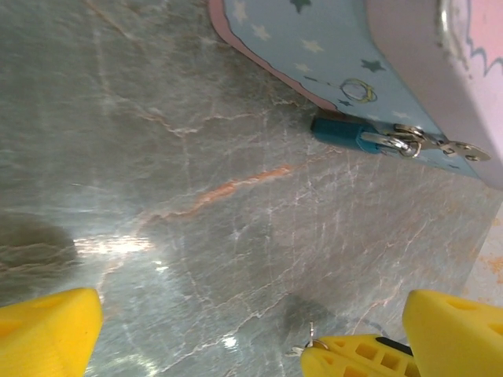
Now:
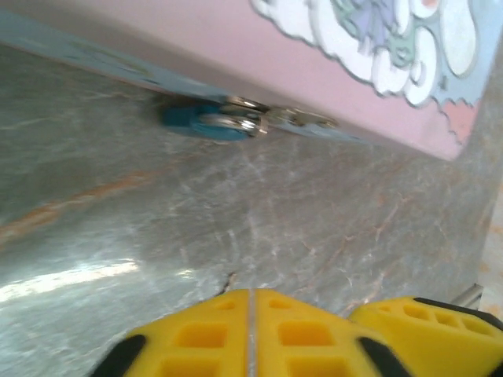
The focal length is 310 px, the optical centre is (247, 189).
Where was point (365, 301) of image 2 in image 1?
[385, 302]
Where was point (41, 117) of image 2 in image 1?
[248, 113]
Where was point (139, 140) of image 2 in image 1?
[294, 140]
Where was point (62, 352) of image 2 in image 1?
[205, 301]
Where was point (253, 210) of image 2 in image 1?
[341, 209]
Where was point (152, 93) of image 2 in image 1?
[312, 105]
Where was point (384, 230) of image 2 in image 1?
[412, 243]
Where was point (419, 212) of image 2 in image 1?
[437, 232]
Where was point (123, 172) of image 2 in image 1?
[279, 164]
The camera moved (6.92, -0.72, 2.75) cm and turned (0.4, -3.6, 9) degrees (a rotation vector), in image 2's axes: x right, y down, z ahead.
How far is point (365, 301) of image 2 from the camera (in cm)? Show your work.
Match in image 1: (385, 302)
Lens distortion: small
Without the rotation = (385, 302) rotated by (-0.4, 3.6, -9) degrees = (426, 283)
Disparity in x = 426 - 365 = 61 px
Pixels from centre = 426 - 247 = 179 px
Depth = (focal length * move right - pixels from centre * move ahead) / disparity = (310 * 6.92 - 179 * 2.75) / 61 = (2145.2 - 492.25) / 61 = 1652.95 / 61 = 27.1 cm
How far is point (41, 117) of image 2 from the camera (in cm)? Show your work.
Match in image 1: (248, 113)
Lens distortion: small
Without the rotation = (248, 113) rotated by (-0.4, 3.6, -9) degrees = (256, 114)
Disparity in x = 256 - 41 = 215 px
Pixels from centre = 256 - 247 = 9 px
Depth = (focal length * move right - pixels from centre * move ahead) / disparity = (310 * 6.92 - 9 * 2.75) / 215 = (2145.2 - 24.75) / 215 = 2120.45 / 215 = 9.9 cm
